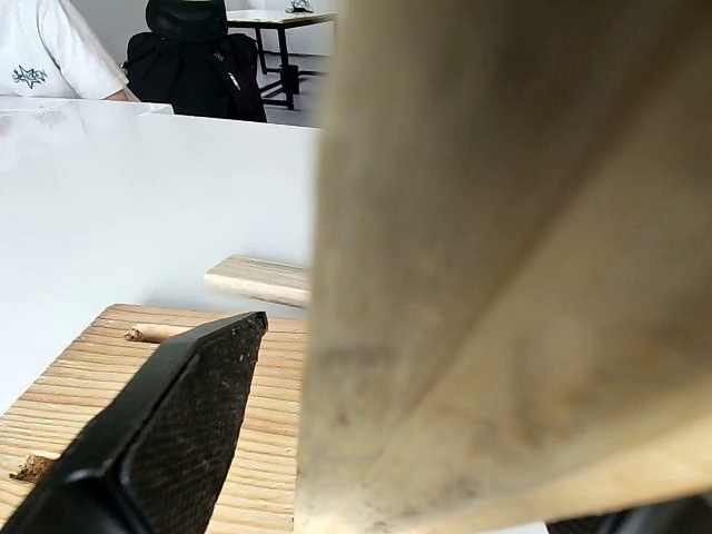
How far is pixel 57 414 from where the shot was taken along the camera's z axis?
6.76 inches

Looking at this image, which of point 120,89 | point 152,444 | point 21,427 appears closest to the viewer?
point 152,444

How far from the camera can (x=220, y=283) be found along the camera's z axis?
0.284m

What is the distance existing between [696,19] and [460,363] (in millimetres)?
127

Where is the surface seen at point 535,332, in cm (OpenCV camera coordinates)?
(4.0, 1.0, 7.9)

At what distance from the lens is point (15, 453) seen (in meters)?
0.153

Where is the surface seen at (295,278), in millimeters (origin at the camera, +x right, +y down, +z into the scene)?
(-57, -8, 274)

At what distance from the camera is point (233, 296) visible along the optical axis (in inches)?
11.01

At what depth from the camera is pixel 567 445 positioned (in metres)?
0.070

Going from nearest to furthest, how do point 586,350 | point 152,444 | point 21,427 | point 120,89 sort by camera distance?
point 152,444 → point 586,350 → point 21,427 → point 120,89

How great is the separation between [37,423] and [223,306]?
0.417ft

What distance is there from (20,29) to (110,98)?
22.2 cm

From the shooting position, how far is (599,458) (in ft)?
0.204

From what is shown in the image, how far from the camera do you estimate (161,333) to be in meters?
0.203

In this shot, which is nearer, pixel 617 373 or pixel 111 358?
pixel 617 373

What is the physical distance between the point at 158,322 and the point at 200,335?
0.553ft

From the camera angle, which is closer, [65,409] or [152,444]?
[152,444]

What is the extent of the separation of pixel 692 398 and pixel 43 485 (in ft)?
0.382

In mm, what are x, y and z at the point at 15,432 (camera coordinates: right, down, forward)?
(-172, 70, 162)

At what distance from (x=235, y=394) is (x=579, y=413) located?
0.253 feet

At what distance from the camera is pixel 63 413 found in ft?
0.565

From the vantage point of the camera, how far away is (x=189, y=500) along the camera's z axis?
62mm

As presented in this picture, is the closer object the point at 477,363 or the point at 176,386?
the point at 176,386
